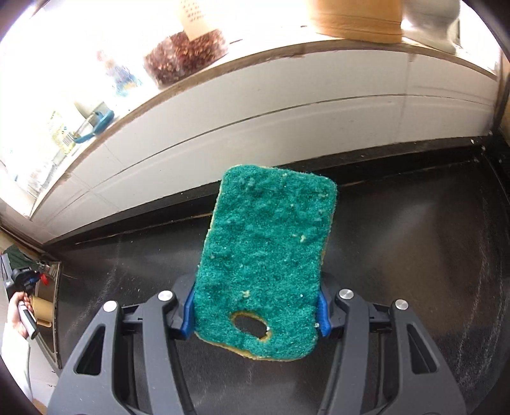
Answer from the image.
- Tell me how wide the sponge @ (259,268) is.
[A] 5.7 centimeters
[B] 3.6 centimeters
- A
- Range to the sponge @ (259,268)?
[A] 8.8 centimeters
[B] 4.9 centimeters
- A
